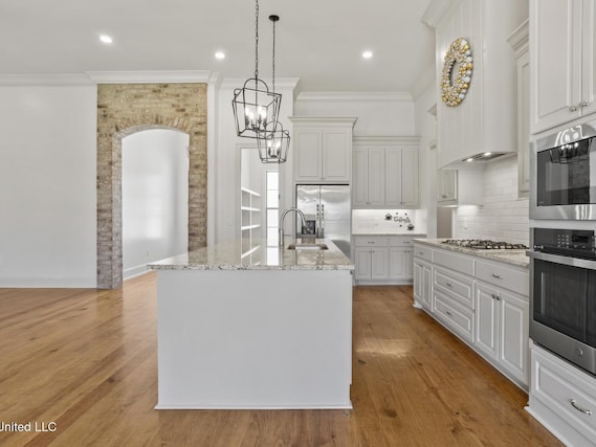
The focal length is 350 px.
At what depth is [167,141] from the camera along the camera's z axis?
753 cm

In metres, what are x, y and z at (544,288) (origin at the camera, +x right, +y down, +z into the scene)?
(1.30, 0.34, 1.85)

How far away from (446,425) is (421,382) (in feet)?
1.62

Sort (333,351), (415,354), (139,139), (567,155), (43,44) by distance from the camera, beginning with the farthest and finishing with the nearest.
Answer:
(139,139) → (43,44) → (415,354) → (333,351) → (567,155)

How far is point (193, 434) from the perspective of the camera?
1.81 metres

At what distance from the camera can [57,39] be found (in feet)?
14.3

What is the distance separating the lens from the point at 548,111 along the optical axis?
183 centimetres

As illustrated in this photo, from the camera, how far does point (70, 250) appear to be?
543cm

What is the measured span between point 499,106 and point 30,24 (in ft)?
16.5

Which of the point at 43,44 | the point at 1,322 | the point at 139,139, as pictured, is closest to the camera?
the point at 1,322

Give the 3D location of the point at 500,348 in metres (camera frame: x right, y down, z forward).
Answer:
(1.39, 0.86, 2.43)

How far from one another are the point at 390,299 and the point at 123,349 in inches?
128

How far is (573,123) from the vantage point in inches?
65.6

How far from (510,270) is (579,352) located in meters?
0.73

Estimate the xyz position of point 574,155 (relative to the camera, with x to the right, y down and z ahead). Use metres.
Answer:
(1.30, -0.32, 1.65)

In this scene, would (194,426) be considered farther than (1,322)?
No

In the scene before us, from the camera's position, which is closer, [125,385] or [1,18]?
[125,385]

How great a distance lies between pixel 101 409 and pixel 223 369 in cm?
76

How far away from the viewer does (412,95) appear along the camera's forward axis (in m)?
5.97

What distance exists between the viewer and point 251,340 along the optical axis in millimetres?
2046

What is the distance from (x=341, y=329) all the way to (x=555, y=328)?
1080 mm

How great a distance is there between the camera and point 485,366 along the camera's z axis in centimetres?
264

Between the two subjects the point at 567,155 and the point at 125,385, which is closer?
the point at 567,155
